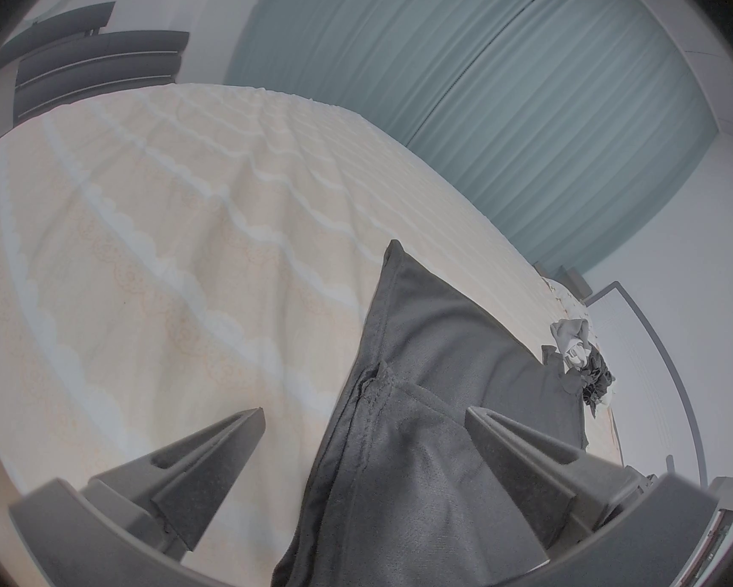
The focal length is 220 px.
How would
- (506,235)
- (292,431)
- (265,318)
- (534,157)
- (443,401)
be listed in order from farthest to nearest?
(506,235) → (534,157) → (443,401) → (265,318) → (292,431)

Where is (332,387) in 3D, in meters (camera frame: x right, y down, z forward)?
(-0.021, 0.056, 0.125)

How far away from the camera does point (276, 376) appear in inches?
4.31

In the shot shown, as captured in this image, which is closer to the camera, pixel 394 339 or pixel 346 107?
pixel 394 339

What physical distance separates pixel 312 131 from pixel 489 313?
19.14 inches

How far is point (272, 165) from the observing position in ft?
0.75

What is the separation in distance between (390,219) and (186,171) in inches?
10.11

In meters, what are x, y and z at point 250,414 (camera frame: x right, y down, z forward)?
(-0.049, 0.051, 0.078)

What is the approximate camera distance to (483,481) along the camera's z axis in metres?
0.14

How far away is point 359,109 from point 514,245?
1505 mm

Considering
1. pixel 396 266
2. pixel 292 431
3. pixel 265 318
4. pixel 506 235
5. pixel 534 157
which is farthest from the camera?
pixel 506 235

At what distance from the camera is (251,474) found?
0.07 metres

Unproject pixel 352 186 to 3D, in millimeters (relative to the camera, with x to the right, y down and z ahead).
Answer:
(-21, -160, 314)

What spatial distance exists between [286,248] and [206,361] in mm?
101

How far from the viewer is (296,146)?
11.06 inches

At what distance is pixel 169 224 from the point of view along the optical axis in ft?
0.39

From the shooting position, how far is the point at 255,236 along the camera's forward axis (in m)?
0.16

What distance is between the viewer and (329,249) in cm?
19.7

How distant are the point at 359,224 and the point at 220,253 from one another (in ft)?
0.54

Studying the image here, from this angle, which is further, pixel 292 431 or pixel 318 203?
pixel 318 203

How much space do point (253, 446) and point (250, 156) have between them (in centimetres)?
27.8

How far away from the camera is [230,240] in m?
0.14

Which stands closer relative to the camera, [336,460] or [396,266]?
[336,460]
